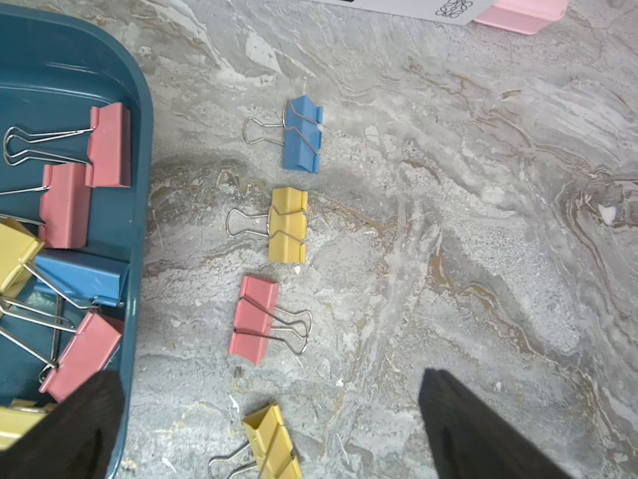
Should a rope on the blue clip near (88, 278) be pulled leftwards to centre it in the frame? no
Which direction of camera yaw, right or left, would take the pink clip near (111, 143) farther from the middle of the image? right
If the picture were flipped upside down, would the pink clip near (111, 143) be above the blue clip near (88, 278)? no
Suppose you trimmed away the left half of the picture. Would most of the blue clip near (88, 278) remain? no
